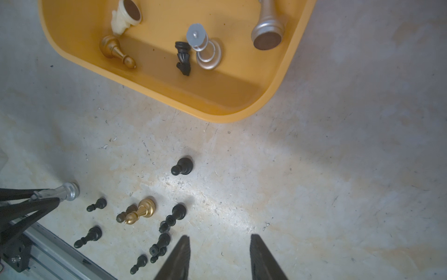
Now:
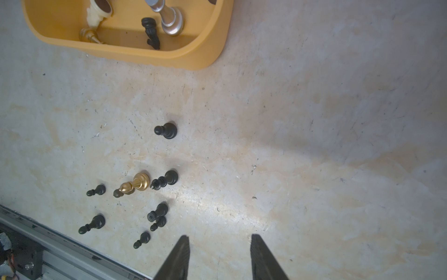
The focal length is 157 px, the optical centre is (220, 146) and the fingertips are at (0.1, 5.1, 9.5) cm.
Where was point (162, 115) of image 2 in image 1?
[180, 146]
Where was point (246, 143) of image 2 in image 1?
[263, 200]
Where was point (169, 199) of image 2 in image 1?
[173, 231]
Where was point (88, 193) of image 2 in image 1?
[88, 208]
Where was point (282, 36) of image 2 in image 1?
[325, 103]
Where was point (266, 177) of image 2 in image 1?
[277, 237]
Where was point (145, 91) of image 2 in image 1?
[164, 117]
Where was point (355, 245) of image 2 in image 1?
out of view
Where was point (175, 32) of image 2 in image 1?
[210, 68]
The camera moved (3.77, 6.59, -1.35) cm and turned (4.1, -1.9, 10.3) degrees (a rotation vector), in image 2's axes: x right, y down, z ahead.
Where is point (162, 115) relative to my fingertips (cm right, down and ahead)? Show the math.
In image 1: (180, 146)
Lens distortion: small
Without the rotation = (180, 146) rotated by (-4.1, 1.9, -10.3) degrees = (187, 164)
Disparity in y = 164 - 115 = 49 px
Pixels from centre = 164 - 146 = 18 px
Depth = (focal length * move down - pixels from centre * move ahead) / disparity = (157 * 6.59 - 18 * (-1.35)) / 49 = (1034.63 - (-24.3)) / 49 = 1058.93 / 49 = 21.6 cm
Right of the camera ≈ -8.0 cm
Down from the camera ≈ -4.0 cm
From the fingertips = (right, down, depth) - fingertips = (-8.0, -4.0, 21.6) - (0.1, 5.1, 9.5) = (-8.1, -9.1, 12.1) cm
Between the fingers? no
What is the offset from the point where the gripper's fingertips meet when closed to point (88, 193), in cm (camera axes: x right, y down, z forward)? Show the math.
In image 1: (88, 208)
Lens distortion: small
Without the rotation = (88, 208) rotated by (-4.1, 1.9, -10.3) degrees = (106, 242)
Disparity in y = 242 - 193 = 49 px
Pixels from centre = 242 - 146 = 96 px
Depth = (focal length * move down - pixels from centre * move ahead) / disparity = (157 * 6.59 - 96 * (-1.35)) / 49 = (1034.63 - (-129.6)) / 49 = 1164.23 / 49 = 23.8 cm
Right of the camera ≈ -20.2 cm
Down from the camera ≈ 6.6 cm
From the fingertips = (right, down, depth) - fingertips = (-20.2, 6.6, 23.8) - (0.1, 5.1, 9.5) = (-20.3, 1.5, 14.3) cm
Between the fingers? no
